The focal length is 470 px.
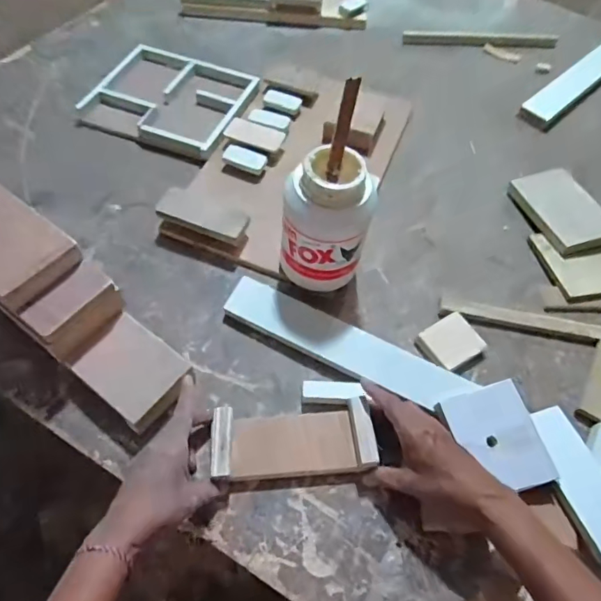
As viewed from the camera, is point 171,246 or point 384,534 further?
point 171,246

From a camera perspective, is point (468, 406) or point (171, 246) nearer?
point (468, 406)

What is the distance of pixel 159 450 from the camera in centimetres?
40.4

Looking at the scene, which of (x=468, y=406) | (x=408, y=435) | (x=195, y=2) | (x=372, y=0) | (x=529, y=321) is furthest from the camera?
(x=372, y=0)

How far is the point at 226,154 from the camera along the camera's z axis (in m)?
0.667

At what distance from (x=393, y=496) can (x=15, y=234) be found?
17.77 inches

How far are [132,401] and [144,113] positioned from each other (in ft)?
1.553

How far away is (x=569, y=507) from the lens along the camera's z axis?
0.443 metres

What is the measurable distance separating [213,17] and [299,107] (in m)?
0.381

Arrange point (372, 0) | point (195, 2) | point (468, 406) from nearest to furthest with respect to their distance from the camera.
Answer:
1. point (468, 406)
2. point (195, 2)
3. point (372, 0)

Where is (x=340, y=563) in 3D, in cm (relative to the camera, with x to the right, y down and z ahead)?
(3.7, 24.2, 43.1)

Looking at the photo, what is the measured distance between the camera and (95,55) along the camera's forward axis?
2.749 feet

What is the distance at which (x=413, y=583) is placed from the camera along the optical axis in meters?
0.429

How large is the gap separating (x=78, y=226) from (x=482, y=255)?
54.1 centimetres

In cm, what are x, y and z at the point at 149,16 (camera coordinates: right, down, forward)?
(-30.3, -57.0, 94.0)

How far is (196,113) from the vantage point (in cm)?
74.6

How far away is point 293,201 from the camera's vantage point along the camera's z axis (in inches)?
18.75

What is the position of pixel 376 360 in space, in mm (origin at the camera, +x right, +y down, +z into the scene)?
(82, 66, 511)

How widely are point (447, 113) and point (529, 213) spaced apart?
0.801 feet

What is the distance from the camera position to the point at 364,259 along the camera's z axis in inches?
24.69

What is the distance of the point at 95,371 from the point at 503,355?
1.507ft

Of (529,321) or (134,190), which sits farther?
(134,190)

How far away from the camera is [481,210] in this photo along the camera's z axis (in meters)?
0.680
